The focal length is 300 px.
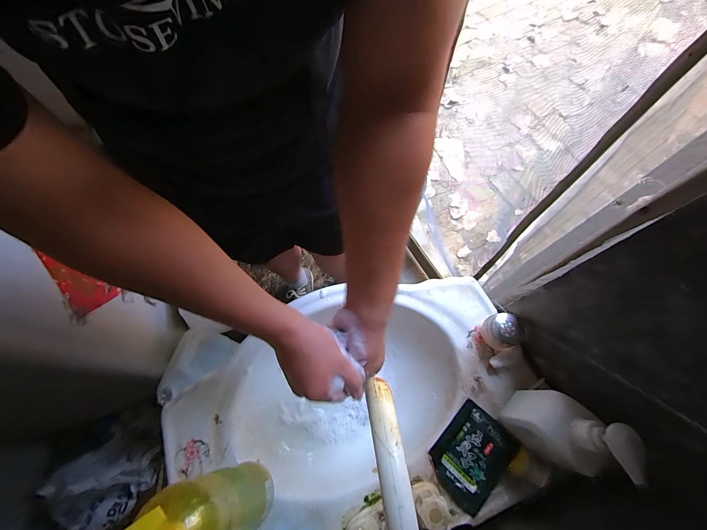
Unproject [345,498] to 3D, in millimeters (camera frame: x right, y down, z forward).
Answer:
(-12, 335, 427)

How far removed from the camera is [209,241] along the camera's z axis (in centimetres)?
33.3

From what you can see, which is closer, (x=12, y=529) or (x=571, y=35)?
(x=12, y=529)

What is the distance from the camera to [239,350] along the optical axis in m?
0.508

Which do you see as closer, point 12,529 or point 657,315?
point 657,315

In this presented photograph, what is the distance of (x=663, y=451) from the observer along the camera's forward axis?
319mm

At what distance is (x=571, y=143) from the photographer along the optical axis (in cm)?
149.8

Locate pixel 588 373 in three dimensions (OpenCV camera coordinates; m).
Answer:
(0.302, 0.139, 0.381)

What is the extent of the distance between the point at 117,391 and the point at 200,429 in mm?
538

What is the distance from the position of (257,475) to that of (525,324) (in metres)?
0.444

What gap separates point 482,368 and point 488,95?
1.792 metres

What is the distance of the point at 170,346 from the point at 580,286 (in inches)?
42.73

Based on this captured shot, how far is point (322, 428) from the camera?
1.820 feet

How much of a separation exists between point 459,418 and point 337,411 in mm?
229

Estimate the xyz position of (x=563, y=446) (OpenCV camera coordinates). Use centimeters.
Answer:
(23.9, 20.6, 33.8)

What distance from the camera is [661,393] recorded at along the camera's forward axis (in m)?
0.291

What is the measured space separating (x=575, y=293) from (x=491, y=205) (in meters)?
1.240

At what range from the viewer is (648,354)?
29.7 centimetres

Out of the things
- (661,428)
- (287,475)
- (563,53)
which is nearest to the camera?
(661,428)

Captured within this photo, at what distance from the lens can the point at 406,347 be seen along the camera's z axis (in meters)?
0.566

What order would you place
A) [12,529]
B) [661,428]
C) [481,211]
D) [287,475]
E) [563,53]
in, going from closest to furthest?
[661,428] < [287,475] < [12,529] < [481,211] < [563,53]

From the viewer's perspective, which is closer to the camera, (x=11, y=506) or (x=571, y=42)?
(x=11, y=506)

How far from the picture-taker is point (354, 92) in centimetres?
29.4
